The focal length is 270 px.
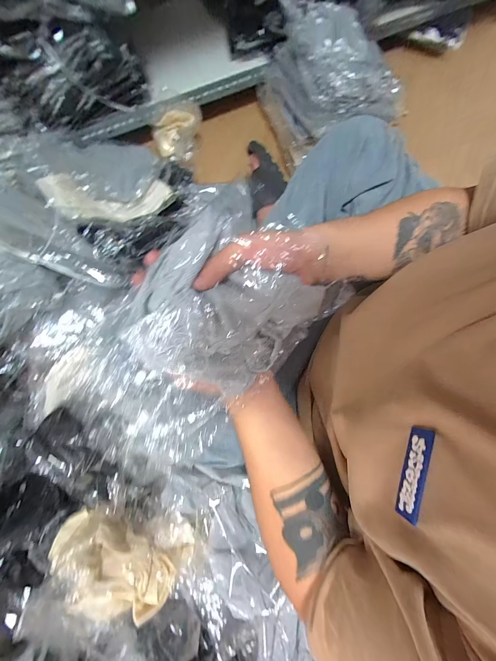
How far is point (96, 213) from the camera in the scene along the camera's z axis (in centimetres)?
54.8

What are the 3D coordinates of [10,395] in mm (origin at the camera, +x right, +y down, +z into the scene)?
(-398, 108, 456)

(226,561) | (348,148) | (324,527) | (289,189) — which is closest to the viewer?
(324,527)

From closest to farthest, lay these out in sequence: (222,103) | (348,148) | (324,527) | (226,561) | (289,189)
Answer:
(324,527)
(226,561)
(348,148)
(289,189)
(222,103)

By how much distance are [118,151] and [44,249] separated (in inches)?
13.57

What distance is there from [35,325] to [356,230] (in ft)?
1.56

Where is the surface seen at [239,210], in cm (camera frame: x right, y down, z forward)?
(-2.1, -28.7, 64.9)

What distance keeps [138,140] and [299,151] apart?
40.4cm

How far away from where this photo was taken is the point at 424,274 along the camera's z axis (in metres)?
0.28

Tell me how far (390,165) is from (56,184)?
0.63m

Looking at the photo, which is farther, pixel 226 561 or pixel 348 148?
pixel 348 148

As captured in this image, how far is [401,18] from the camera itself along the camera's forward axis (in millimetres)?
678

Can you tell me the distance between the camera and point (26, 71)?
20.51 inches

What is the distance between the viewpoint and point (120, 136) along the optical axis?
2.189 ft

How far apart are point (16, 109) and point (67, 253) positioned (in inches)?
16.53

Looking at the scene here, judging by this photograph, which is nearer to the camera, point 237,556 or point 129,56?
point 237,556

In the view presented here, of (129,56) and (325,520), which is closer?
(325,520)

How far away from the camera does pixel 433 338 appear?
0.793 ft

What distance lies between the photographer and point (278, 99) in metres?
0.67

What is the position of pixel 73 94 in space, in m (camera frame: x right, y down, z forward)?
(-0.370, -0.500, 0.577)

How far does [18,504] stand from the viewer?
0.44 meters

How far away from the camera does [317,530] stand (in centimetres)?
26.3

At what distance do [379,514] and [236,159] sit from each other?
83.8cm
